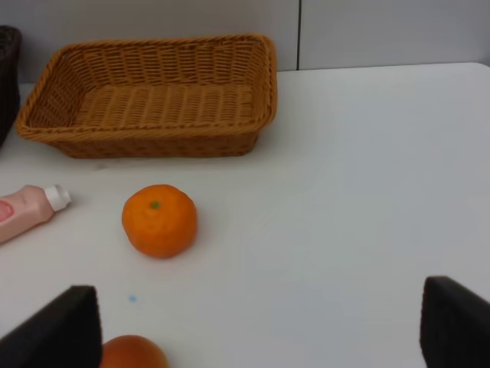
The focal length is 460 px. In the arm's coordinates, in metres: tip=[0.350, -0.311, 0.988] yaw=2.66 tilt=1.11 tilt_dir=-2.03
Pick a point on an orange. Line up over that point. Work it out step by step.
Orange: pixel (159, 219)
Spot straight below the gripper: below the image
Gap right in the image ≈ -0.090 m
Gap up in the image ≈ 0.200 m
Image right, in the arm's axes = (cos(yaw), sin(yaw)) = (cos(2.66), sin(2.66)) = (-0.886, 0.463)
Image up, in the arm's axes = (-sin(yaw), cos(yaw)) = (-0.463, -0.886)
Move = gap right × image right + gap up × image up = -0.090 × (-0.886, 0.463) + 0.200 × (-0.463, -0.886) = (-0.013, -0.219) m
New position = tip + move = (0.350, -0.311) + (-0.013, -0.219) = (0.337, -0.530) m
Distance to move = √((-0.013)² + (-0.219)²) = 0.219 m
Lined up before moving (within 0.02 m)? 0.219 ≥ 0.02, so no
